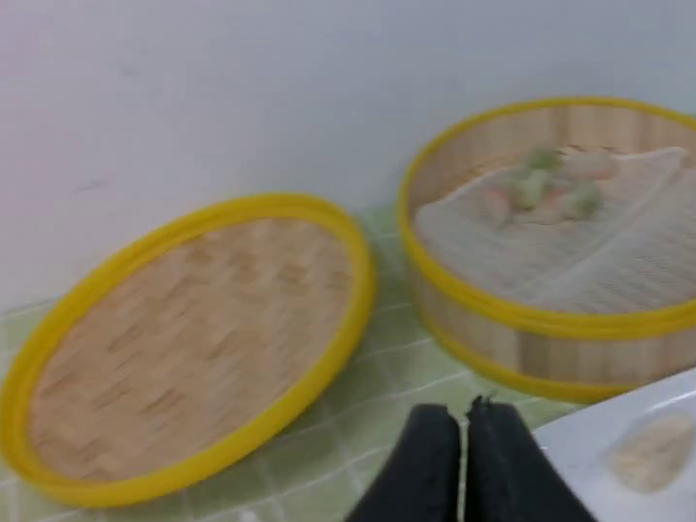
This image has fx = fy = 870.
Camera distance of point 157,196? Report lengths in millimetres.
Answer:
Depth: 639 mm.
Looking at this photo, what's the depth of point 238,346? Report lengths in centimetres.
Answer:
55.0 cm.
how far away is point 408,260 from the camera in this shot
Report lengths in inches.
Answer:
22.1 in or so.
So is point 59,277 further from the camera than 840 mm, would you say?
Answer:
No.
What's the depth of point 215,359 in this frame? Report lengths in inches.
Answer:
21.7 in or so.
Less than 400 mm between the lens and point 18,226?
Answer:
No.
